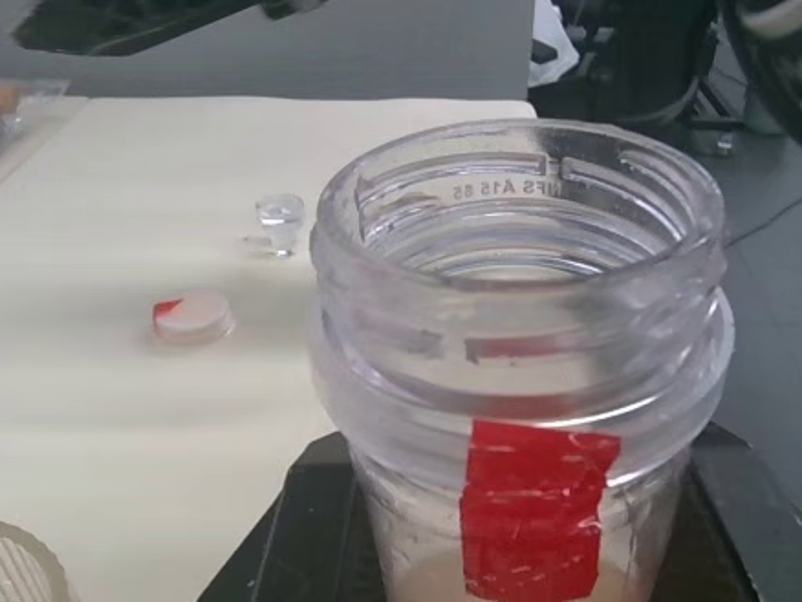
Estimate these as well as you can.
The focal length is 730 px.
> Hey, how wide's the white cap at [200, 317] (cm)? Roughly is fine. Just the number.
4
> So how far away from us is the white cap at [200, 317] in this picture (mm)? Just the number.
358
